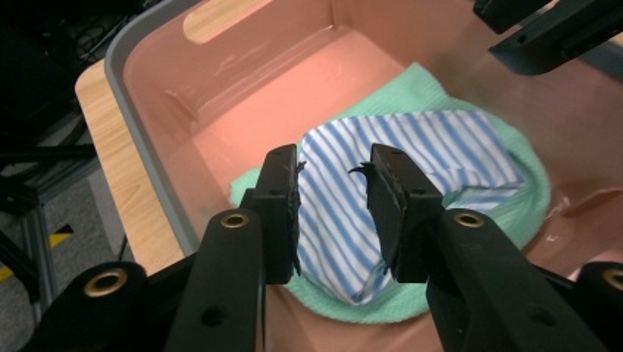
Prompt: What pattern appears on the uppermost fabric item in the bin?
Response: Blue and white stripes

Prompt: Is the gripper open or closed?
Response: The gripper is open, with a clear gap between its two fingers.

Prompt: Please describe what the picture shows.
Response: The picture shows a black gripper positioned above a pinkish plastic bin that contains folded or crumpled fabric items and rests on a light wooden surface.

Prompt: How far would I have to move to get from the green cloth at <507, 213> to the spot at <497, 145> in a straight line? Answer in millimetres. Return JSON.
Response: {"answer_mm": 39}

Prompt: What's the distance to the spot at <516, 248> from the camera position? Answer in millimetres. Return JSON.
Response: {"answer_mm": 65}

Prompt: The green cloth at <507, 213> is it farther from camera than the spot at <269, 192>? Return JSON.
Response: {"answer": true}

